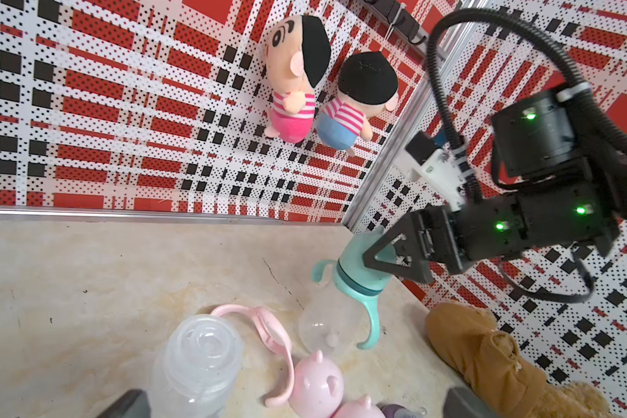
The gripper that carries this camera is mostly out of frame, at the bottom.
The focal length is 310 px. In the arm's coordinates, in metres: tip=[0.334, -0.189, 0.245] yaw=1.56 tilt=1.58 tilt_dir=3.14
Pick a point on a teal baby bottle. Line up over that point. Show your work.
Teal baby bottle: at (350, 274)
Spot straight below the gripper: below the picture
Error right in the picture ≈ 0.119 m
Error up in the picture ≈ 0.263 m
Picture right, in the arm's axes = (cos(yaw), sin(yaw)) = (cos(1.56), sin(1.56)) = (0.011, 1.000)
Picture up, in the arm's axes = (-sin(yaw), cos(yaw)) = (-1.000, 0.011)
Move = error right × picture right + error up × picture up = 0.119 × (0.011, 1.000) + 0.263 × (-1.000, 0.011) = (-0.262, 0.122) m
Target = tip + move = (0.334, -0.189) + (-0.262, 0.122) = (0.072, -0.067) m
Length of the move = √((-0.262)² + 0.122²) = 0.289 m
Lined up before moving (within 0.02 m)? 0.289 ≥ 0.02, so no
